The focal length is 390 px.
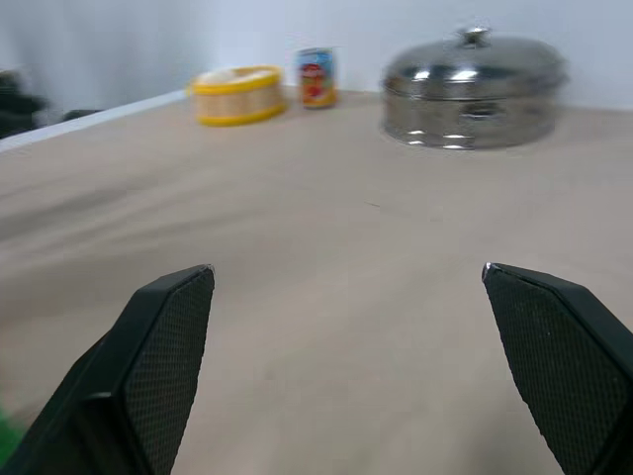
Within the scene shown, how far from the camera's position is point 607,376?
6.1 cm

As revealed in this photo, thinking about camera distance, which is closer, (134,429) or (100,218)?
(134,429)

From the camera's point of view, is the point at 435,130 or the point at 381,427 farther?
the point at 435,130

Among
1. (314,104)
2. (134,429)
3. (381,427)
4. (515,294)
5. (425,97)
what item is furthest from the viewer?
(314,104)

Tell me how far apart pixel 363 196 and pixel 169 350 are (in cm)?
30.4

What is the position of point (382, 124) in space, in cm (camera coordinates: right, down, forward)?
(9.4, -15.0, 52.5)

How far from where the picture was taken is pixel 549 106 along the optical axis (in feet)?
1.538

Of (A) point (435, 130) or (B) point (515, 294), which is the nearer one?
(B) point (515, 294)

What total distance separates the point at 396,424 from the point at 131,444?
0.427ft

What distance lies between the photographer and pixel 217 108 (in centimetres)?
63.1

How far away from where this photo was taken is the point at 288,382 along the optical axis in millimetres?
192

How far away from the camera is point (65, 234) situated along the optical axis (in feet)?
1.219

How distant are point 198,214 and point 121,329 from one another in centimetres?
31.9

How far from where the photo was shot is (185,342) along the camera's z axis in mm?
80

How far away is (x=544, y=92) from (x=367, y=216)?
0.972ft

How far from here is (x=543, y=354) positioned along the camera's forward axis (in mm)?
77

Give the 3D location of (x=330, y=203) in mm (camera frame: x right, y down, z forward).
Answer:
(17, -30, 359)

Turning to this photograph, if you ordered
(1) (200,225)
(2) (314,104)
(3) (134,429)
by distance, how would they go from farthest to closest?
(2) (314,104), (1) (200,225), (3) (134,429)

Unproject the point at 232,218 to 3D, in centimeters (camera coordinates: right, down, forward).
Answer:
(-7.2, -1.6, 35.8)

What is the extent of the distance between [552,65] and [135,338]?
1.757ft

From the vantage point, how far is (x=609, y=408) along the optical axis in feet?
0.198

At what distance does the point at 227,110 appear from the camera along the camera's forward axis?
0.632m

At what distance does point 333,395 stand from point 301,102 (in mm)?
632
